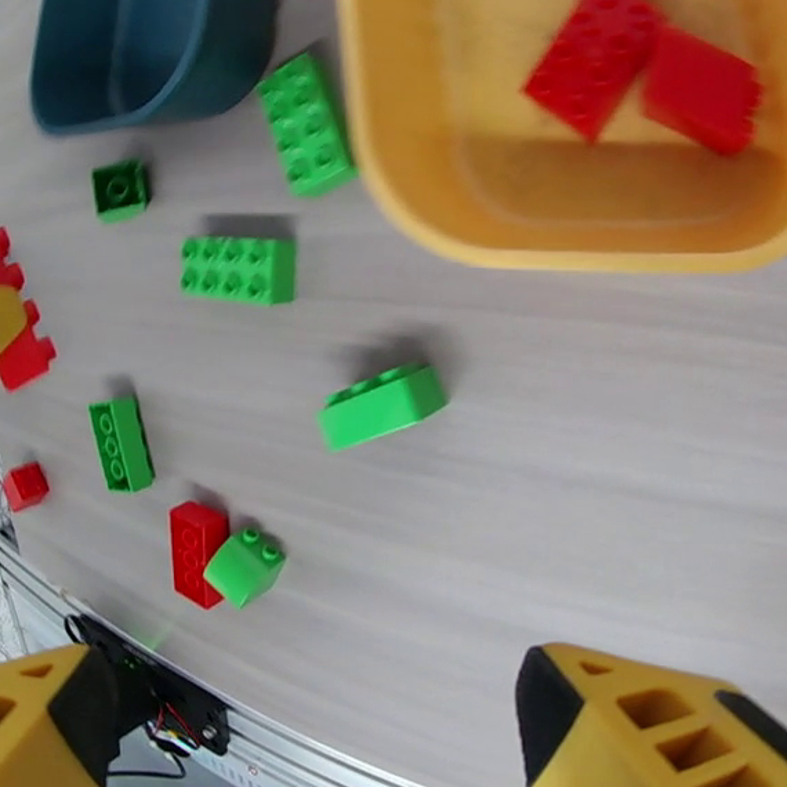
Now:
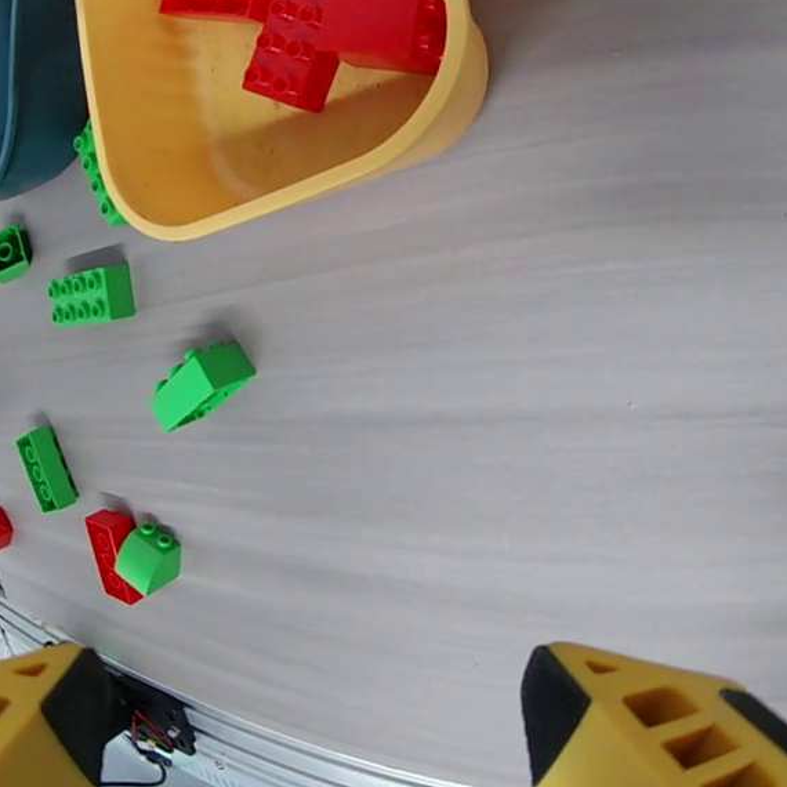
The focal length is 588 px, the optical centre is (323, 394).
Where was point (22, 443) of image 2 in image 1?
[98, 410]
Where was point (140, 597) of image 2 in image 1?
[220, 602]
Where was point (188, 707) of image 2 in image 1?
[230, 709]
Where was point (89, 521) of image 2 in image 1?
[174, 513]
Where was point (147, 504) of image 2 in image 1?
[251, 507]
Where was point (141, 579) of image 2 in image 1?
[235, 590]
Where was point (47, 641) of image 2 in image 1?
[64, 613]
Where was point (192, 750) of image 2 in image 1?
[223, 750]
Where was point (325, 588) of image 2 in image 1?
[457, 630]
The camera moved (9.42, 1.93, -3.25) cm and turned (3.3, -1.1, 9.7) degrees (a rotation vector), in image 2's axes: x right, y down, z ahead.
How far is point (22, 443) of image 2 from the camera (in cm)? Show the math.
Same point in image 1: (98, 410)
Lens distortion: too large to triangulate
Estimated depth ≈ 41.1 cm
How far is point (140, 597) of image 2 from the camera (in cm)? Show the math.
Same point in image 1: (220, 602)
Lens distortion: too large to triangulate
Estimated depth ≈ 38.4 cm
